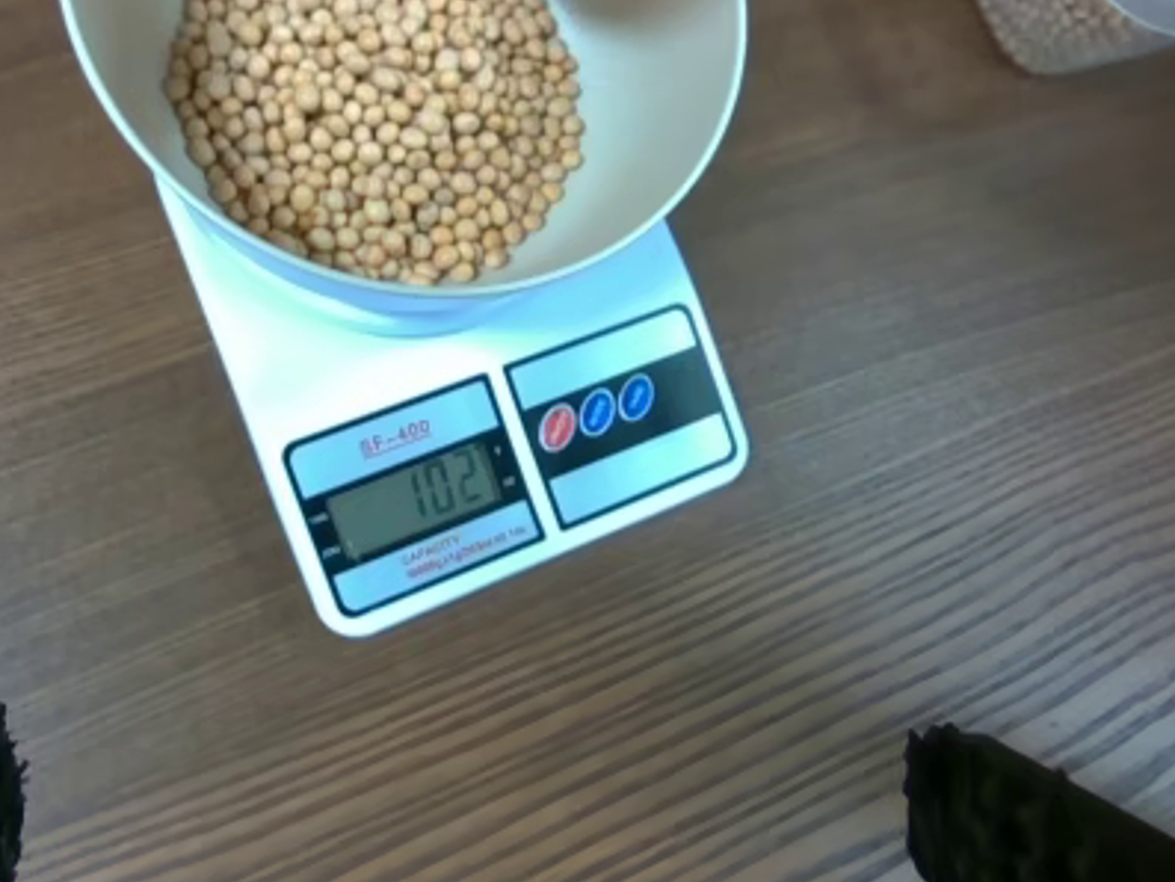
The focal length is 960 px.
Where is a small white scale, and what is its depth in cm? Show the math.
Pixel: (475, 445)
Edge pixels: (246, 420), (680, 261)
Apparent span = sqrt((680 - 246)**2 + (420 - 261)**2) = 462 px
True span ~ 14.9 cm
Distance from the camera = focal length * true span / apparent span = 960 * 14.9 / 462 = 31.0 cm
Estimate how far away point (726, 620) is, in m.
0.326
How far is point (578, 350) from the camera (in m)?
0.309
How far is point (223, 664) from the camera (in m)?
0.291
